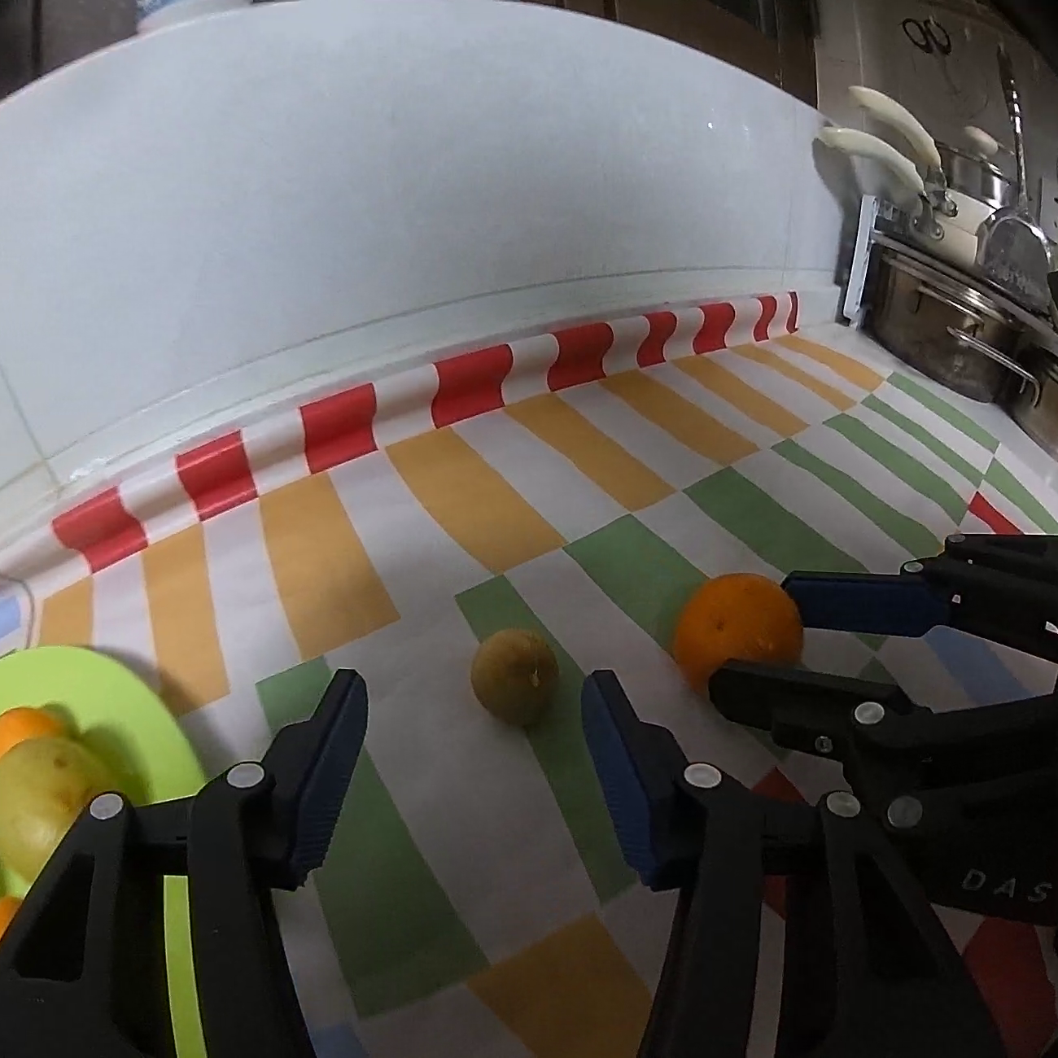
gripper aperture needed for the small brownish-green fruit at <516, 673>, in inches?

1.0 inches or so.

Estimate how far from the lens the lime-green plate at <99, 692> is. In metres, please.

The depth is 0.136 metres.

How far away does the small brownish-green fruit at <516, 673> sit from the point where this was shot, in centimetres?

I'd say 13.3 centimetres.

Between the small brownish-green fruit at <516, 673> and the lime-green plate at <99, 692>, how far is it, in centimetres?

The distance is about 14.6 centimetres.

